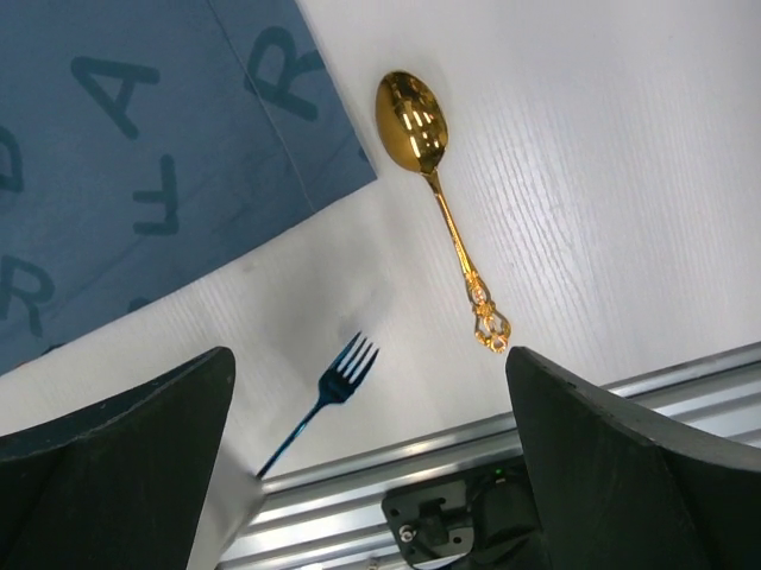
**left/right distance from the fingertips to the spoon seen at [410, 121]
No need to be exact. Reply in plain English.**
Estimate: 0.02 m right.

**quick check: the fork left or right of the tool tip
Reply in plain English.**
Hmm, left.

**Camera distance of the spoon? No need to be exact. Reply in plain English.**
Looks like 0.28 m.

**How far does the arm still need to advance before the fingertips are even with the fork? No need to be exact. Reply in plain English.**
About 0.07 m, forward only.

